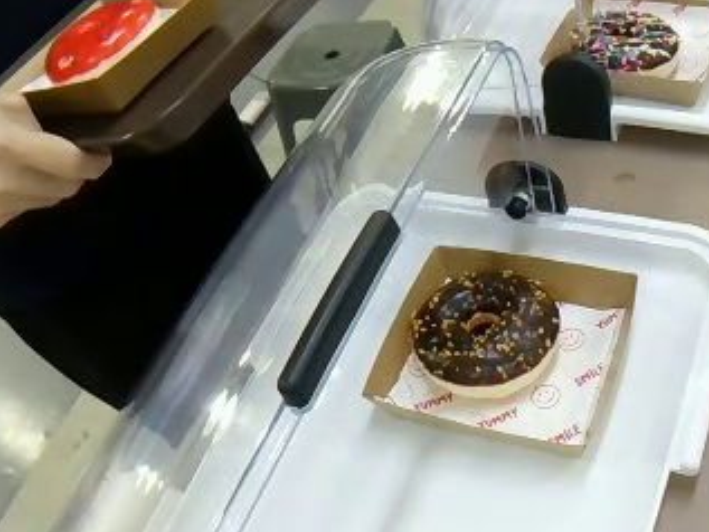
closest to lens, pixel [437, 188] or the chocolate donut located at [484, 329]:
chocolate donut located at [484, 329]
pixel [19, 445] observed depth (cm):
186.4
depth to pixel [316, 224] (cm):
38.3
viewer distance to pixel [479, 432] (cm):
46.1
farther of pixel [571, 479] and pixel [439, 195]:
pixel [439, 195]
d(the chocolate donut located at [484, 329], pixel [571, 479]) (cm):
10.7
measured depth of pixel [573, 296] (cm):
51.3
